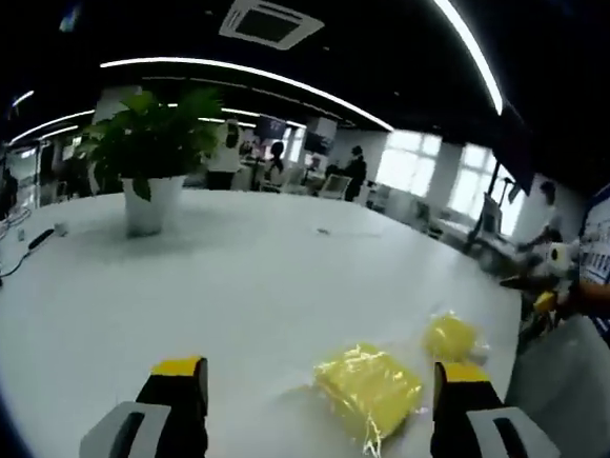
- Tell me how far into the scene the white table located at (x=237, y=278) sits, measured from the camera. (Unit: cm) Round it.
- 33 cm.
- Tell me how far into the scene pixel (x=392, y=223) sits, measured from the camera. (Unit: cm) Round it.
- 110 cm.
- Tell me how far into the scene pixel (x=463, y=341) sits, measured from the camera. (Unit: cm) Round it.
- 21 cm.
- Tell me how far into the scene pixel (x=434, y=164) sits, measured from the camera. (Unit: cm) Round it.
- 433 cm.
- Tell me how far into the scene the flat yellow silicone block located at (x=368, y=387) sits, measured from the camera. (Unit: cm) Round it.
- 14 cm.
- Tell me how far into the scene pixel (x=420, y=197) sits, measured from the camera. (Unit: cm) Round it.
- 460 cm.
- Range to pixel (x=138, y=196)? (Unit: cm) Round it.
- 34 cm.
